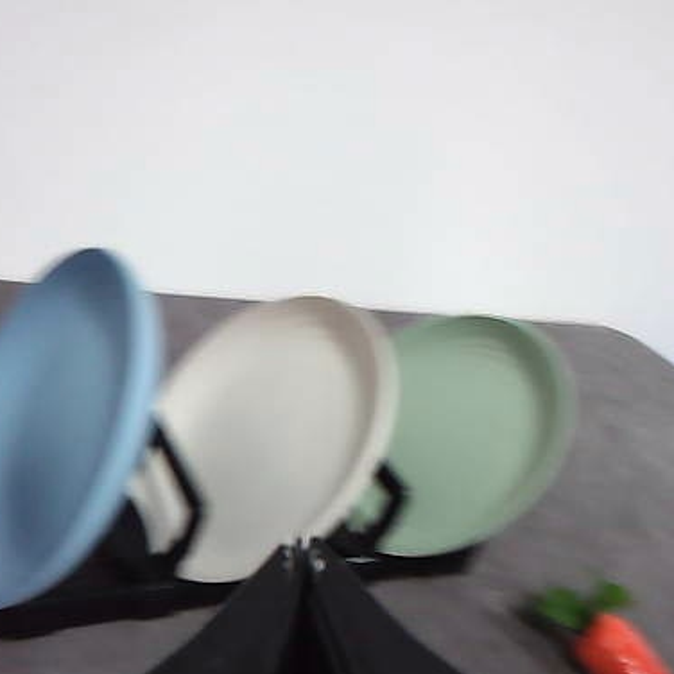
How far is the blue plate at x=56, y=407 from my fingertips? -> 367mm.
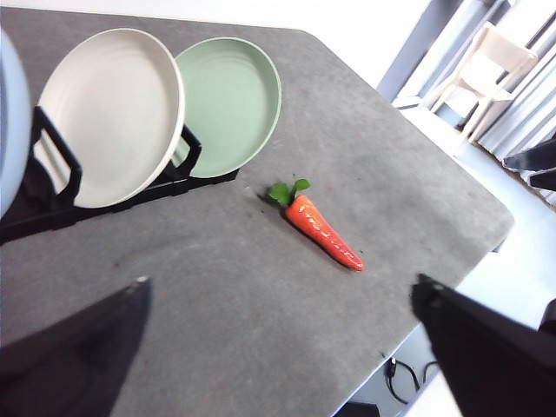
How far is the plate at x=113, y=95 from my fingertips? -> 406mm.
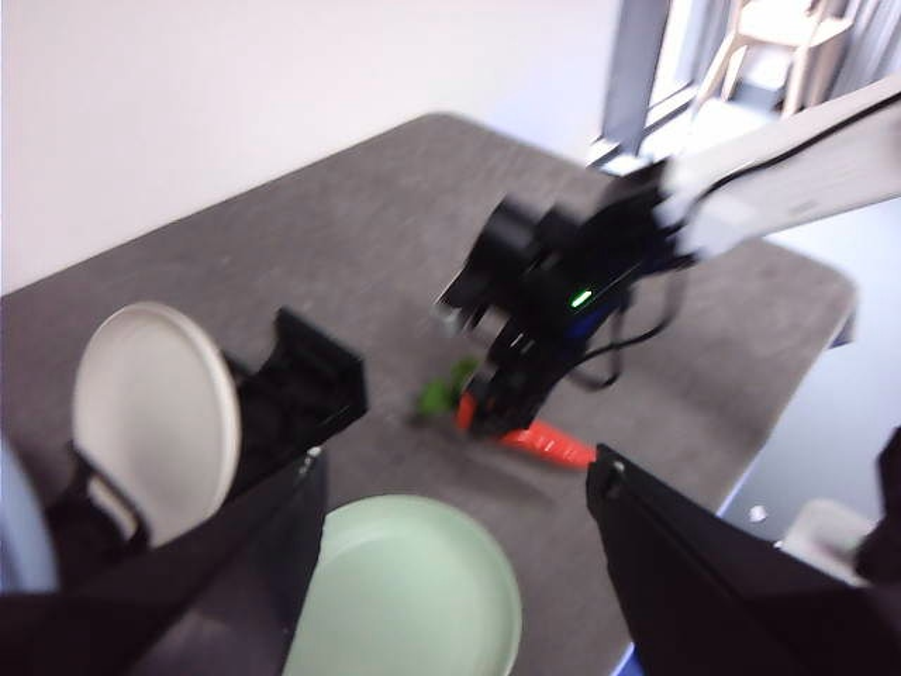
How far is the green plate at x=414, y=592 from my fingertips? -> 431mm.
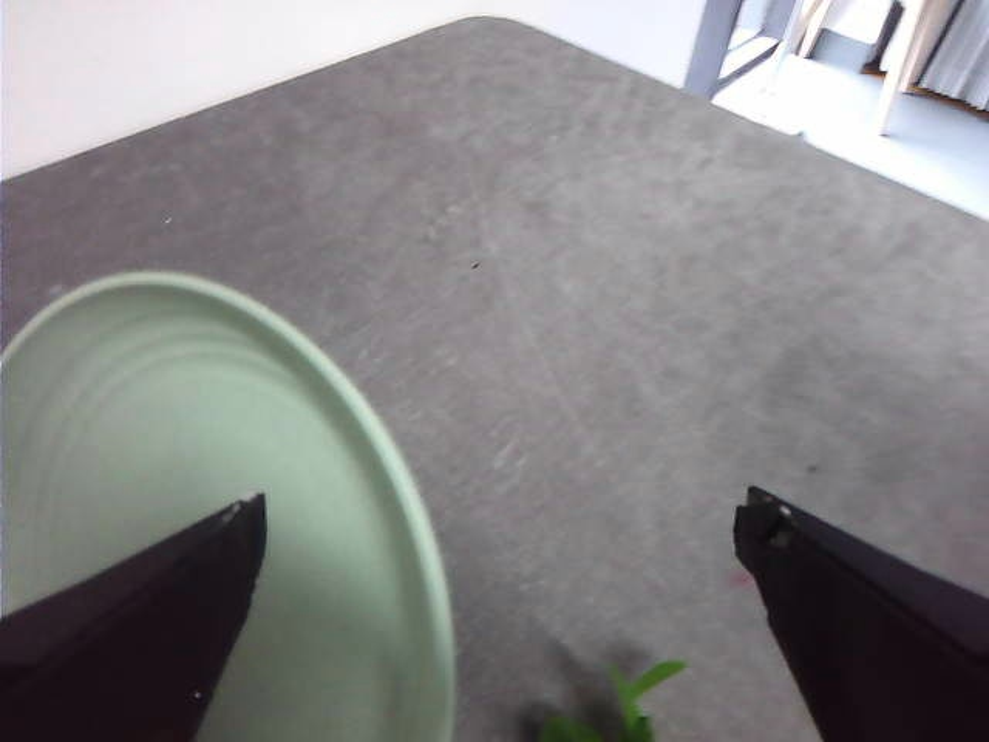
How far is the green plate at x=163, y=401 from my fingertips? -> 143mm.
